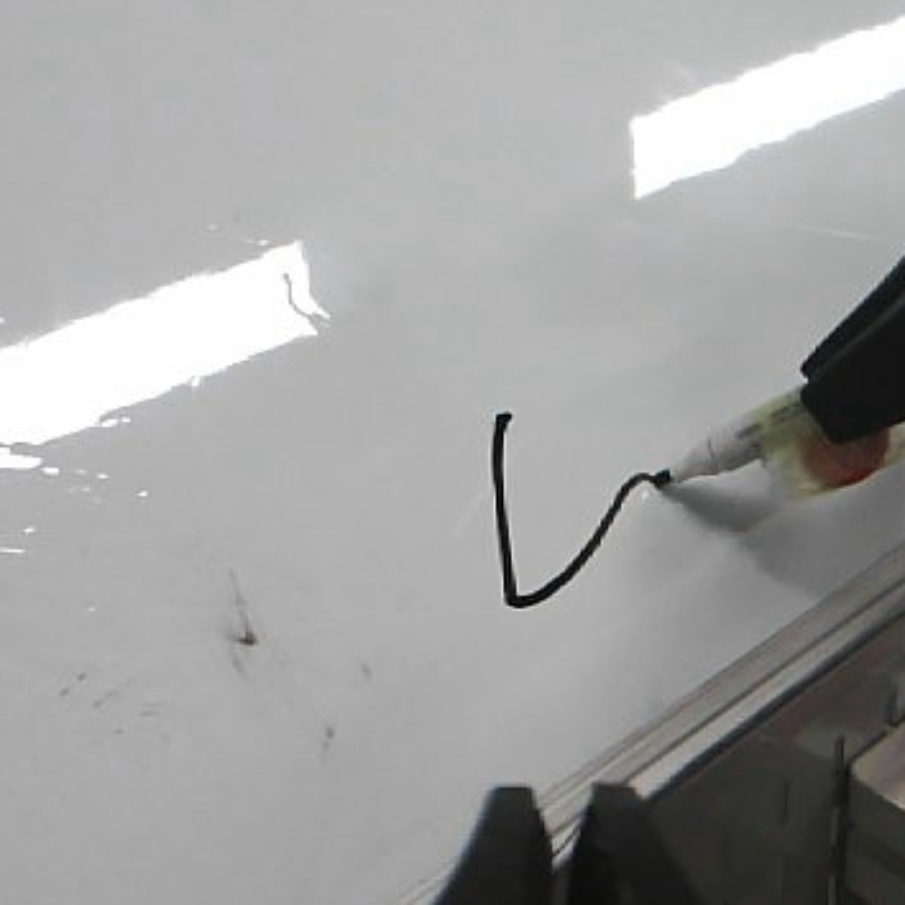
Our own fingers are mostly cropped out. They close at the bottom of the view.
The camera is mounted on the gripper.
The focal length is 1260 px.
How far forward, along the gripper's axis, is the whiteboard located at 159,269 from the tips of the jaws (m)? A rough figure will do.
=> Approximately 0.28 meters.
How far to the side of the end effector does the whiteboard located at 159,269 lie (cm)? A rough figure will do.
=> 11 centimeters left.
